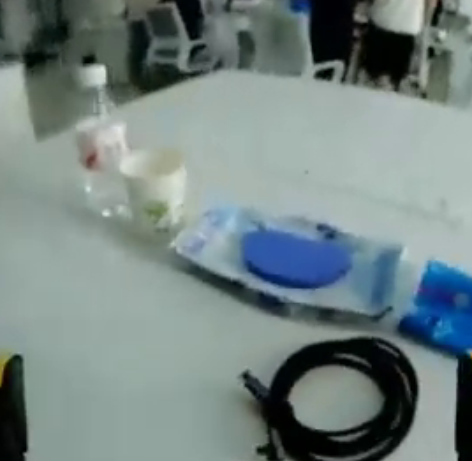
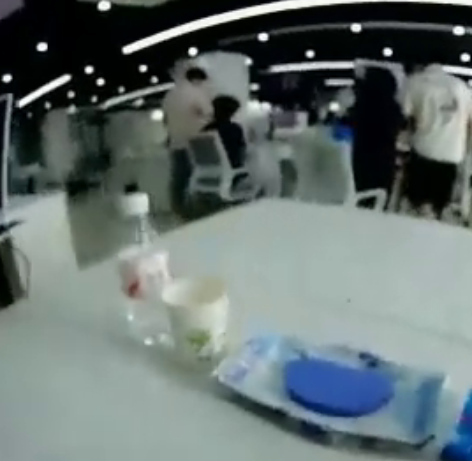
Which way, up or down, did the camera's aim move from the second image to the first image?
Down.
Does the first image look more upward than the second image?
No.
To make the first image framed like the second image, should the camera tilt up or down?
Up.
